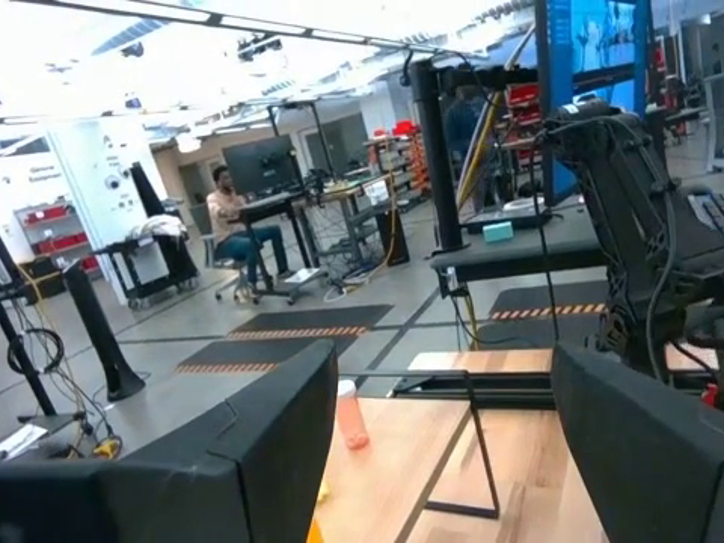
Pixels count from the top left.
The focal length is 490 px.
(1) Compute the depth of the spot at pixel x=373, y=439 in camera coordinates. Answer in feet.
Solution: 1.5
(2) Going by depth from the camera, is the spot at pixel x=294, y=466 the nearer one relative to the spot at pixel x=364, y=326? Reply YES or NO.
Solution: YES
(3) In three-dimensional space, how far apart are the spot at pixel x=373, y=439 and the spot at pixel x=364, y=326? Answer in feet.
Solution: 9.6
